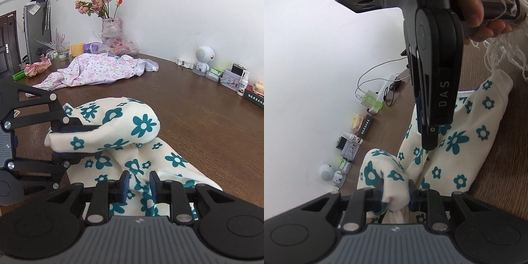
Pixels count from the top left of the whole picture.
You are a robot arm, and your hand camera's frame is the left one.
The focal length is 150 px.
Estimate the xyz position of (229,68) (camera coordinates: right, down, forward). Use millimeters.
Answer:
(405, -273, 503)

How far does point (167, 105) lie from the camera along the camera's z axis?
13.56 inches

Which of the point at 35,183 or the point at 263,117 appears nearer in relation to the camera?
the point at 35,183

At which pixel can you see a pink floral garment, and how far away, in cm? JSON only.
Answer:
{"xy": [98, 69], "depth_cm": 48.9}

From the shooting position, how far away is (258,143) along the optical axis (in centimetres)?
24.5

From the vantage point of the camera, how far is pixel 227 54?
0.48 metres

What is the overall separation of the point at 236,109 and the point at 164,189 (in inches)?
15.29

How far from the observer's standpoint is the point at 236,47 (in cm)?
43.6

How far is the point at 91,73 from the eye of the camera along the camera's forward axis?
0.45 meters

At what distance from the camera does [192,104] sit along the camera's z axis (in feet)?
1.17

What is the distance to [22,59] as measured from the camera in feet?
10.32

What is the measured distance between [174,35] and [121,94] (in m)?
0.52

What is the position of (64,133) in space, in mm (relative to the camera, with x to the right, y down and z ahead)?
(-69, 1, 145)

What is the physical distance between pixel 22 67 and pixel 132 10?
3.67 meters

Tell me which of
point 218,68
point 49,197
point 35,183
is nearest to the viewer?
point 49,197

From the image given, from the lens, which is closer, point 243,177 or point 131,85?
point 243,177

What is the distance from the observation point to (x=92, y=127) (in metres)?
0.16

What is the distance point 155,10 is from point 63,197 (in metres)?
0.90
